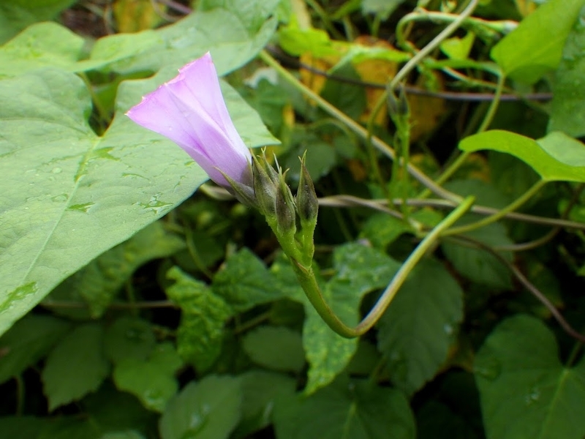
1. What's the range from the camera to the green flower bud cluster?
Roughly 93 mm from the viewpoint.
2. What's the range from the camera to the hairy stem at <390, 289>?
Roughly 115 mm from the viewpoint.
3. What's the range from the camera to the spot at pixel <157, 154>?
Roughly 107 mm from the viewpoint.
